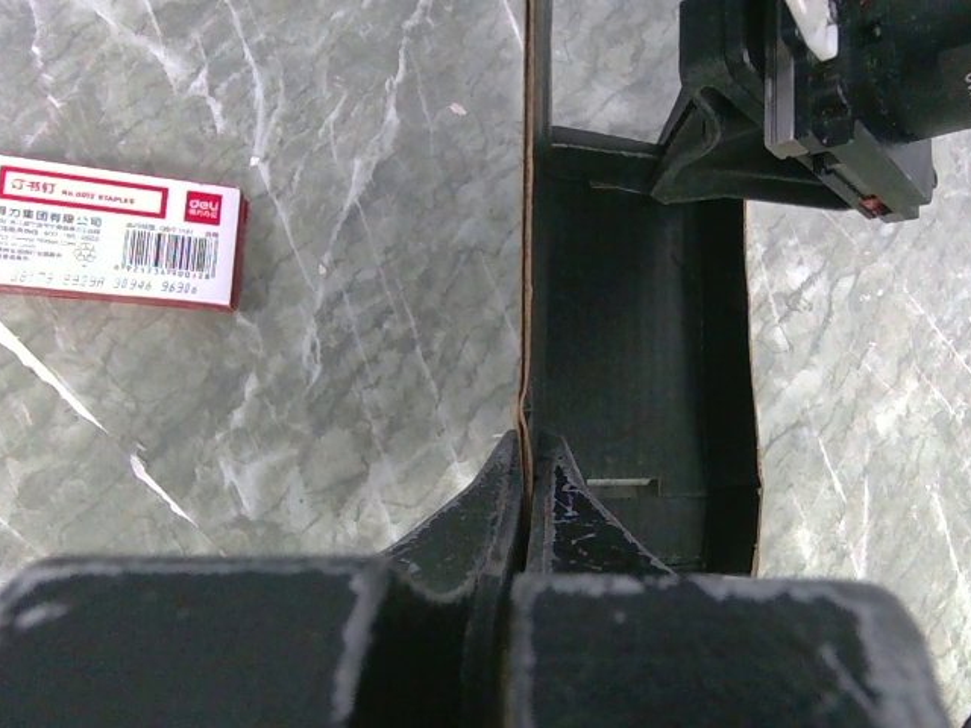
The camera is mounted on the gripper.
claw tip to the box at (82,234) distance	15.5 cm
